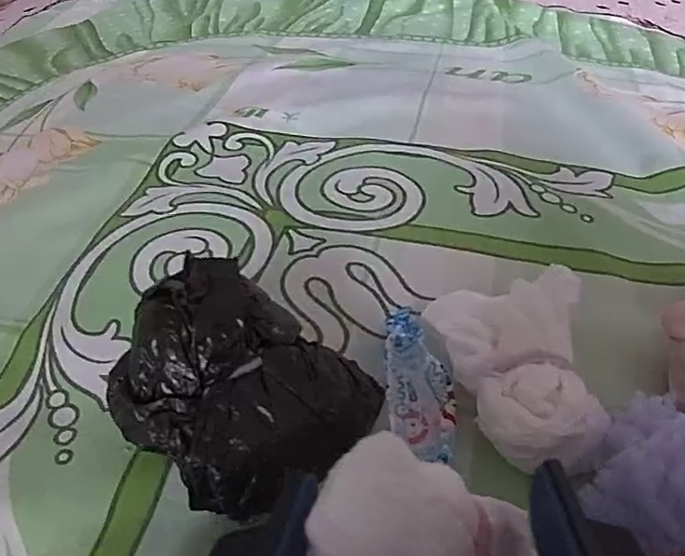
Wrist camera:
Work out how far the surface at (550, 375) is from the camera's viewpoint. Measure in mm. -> 165 mm
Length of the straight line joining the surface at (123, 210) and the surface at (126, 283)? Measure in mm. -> 61 mm
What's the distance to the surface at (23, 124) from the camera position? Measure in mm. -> 392 mm
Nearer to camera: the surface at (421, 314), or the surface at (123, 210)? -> the surface at (421, 314)
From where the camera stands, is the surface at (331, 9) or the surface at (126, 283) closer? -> the surface at (126, 283)
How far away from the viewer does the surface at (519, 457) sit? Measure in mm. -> 162 mm
